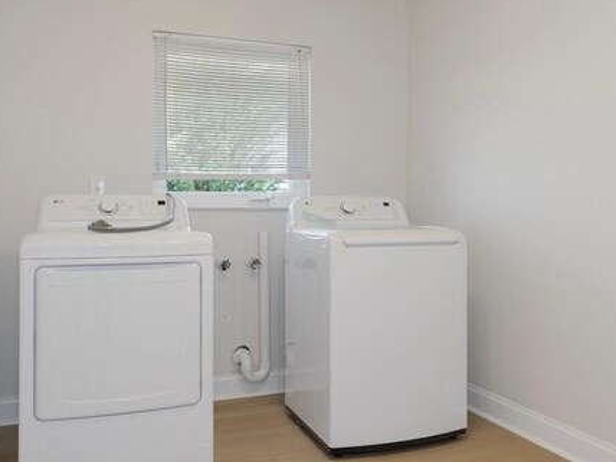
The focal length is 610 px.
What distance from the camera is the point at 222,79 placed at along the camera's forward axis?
3.20 meters

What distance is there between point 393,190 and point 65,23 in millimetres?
1941

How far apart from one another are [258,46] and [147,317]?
5.75 ft

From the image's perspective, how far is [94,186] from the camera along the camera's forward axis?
9.62 feet

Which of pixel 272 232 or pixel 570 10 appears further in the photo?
pixel 272 232

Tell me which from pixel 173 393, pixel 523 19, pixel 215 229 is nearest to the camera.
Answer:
pixel 173 393

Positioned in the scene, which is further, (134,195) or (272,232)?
(272,232)

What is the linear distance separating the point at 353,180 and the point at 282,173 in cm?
41

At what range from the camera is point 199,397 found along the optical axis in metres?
2.19

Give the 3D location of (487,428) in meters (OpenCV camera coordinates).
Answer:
(0.81, 0.89, 2.79)

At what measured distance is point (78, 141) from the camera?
115 inches

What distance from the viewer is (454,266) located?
2560 mm

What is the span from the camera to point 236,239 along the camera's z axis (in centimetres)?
323

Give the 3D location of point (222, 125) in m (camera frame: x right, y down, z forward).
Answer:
(-0.46, -0.56, 3.22)

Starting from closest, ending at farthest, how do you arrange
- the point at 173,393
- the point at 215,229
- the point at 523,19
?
1. the point at 173,393
2. the point at 523,19
3. the point at 215,229

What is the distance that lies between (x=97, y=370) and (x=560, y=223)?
6.10 ft

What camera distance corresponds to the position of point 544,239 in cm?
257

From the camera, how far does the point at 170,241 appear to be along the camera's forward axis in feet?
7.02

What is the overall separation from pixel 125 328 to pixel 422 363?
1190mm

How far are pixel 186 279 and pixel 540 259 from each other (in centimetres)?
149

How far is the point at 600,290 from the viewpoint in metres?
2.31

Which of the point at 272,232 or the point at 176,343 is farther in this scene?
the point at 272,232

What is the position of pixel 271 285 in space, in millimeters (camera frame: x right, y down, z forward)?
(-199, 294, 3315)
